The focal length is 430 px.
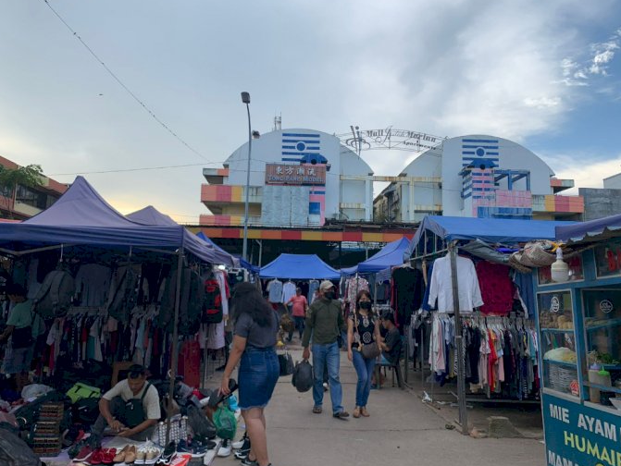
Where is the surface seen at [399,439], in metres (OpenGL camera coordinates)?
(1.09, -2.53, -5.29)

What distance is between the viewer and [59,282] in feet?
16.8

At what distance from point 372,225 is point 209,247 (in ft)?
66.9

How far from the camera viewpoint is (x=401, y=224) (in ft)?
88.9

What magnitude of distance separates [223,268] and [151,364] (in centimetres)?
238

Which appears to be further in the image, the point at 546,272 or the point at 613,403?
the point at 546,272

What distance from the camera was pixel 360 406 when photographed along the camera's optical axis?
6.31 meters

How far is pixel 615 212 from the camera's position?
112 feet

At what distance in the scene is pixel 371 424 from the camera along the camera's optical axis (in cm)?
589

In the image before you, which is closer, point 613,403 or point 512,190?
point 613,403

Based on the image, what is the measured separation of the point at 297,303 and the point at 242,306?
11.1 meters

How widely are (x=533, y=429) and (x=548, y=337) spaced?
7.19 ft

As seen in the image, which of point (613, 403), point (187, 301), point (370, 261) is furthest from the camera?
point (370, 261)

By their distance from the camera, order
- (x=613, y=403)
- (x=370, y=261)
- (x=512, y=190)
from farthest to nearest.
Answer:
(x=512, y=190), (x=370, y=261), (x=613, y=403)

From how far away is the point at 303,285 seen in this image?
20.0m

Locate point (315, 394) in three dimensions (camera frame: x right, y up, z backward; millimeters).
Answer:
(69, -2403, -6428)

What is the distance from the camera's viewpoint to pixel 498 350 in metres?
6.05

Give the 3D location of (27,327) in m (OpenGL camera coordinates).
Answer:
(-3.93, -1.31, -5.97)

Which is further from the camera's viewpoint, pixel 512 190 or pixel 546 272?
pixel 512 190

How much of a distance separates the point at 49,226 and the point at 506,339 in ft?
19.8

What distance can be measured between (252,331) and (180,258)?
1478 mm

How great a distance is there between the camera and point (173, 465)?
4212 millimetres

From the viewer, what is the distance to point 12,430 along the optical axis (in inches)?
177
